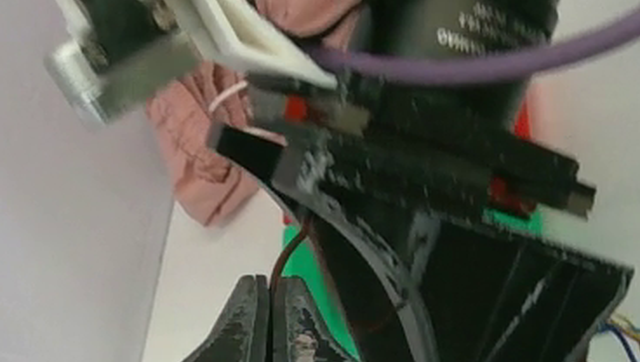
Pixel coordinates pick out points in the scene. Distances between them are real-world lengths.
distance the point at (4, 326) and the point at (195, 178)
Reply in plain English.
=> The actual distance between the point at (4, 326) and the point at (195, 178) is close to 9.2 inches.
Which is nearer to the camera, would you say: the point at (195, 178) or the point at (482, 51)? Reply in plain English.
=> Comparing the point at (195, 178) and the point at (482, 51), the smaller distance from the camera belongs to the point at (482, 51).
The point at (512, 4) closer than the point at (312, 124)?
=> No.
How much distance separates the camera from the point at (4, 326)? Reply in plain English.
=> The range from the camera to the point at (4, 326) is 27.7 inches.
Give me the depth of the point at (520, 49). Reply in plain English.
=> From where the picture was taken, the point at (520, 49) is about 7.6 inches away.
